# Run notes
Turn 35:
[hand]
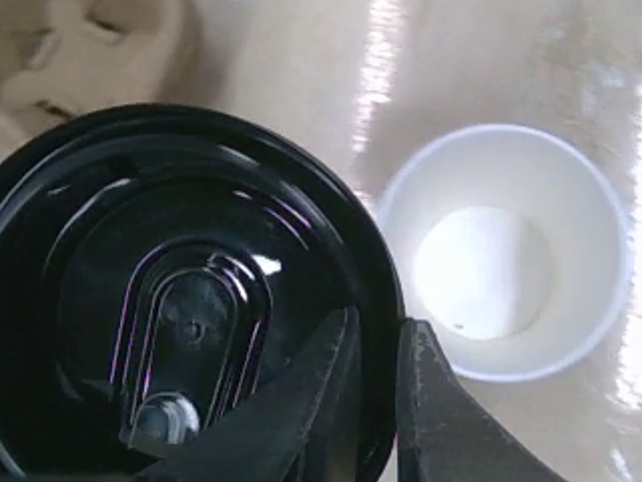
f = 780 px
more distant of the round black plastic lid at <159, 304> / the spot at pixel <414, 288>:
the spot at pixel <414, 288>
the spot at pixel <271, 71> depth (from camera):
14.9 inches
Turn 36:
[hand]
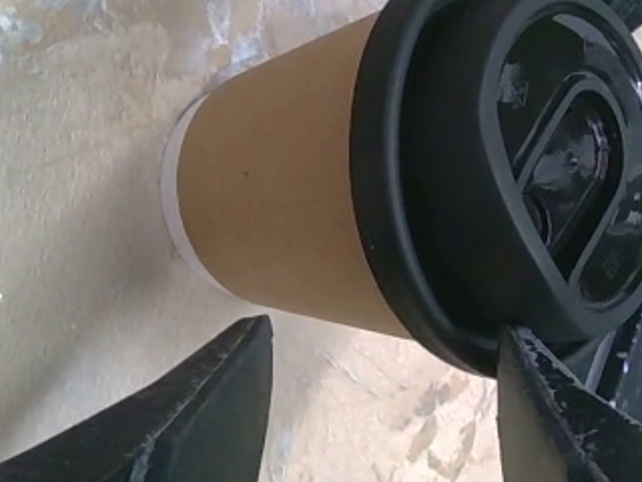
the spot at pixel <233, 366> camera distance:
4.6 inches
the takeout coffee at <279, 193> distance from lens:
6.5 inches
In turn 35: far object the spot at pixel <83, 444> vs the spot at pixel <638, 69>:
the spot at pixel <638, 69>
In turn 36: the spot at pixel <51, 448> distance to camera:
3.6 inches
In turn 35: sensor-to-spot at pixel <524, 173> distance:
12.1 inches
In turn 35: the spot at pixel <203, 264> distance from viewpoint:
6.5 inches
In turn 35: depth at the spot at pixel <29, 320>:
6.6 inches
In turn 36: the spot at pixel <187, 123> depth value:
8.5 inches
